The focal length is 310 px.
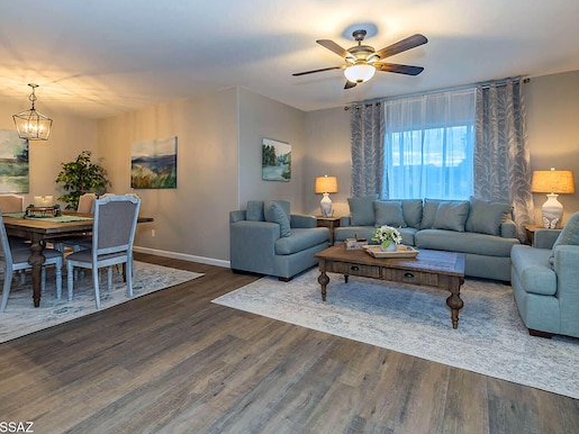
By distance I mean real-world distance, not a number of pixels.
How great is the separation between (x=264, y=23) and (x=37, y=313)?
128 inches

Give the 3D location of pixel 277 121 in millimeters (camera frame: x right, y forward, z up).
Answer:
(-201, 5138, 1579)

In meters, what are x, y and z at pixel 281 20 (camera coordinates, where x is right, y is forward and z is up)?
(-0.06, 2.57, 1.64)

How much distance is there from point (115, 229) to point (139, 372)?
1635 mm

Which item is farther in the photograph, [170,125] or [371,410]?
[170,125]

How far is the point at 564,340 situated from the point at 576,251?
2.22 feet

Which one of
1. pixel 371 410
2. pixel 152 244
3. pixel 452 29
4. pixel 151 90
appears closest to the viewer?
pixel 371 410

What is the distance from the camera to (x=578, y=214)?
7.53ft

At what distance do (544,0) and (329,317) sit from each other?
9.78 ft

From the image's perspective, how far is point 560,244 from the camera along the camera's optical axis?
7.86ft

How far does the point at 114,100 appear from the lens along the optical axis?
4.88m

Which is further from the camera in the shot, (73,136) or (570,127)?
(73,136)

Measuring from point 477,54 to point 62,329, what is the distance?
4.69 metres

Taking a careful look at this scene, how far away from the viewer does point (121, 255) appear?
130 inches

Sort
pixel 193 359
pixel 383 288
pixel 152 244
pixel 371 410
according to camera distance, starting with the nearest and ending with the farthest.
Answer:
pixel 371 410 < pixel 193 359 < pixel 383 288 < pixel 152 244

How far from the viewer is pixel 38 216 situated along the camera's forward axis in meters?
3.71

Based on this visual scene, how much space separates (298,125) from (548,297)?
4487 mm

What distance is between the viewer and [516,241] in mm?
3562

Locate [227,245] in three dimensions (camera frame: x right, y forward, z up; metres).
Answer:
(-0.88, 4.53, -0.40)

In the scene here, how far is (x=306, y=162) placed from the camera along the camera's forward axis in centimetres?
594

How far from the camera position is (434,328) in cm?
250

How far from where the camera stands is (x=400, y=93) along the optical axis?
187 inches

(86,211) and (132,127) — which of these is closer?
(86,211)
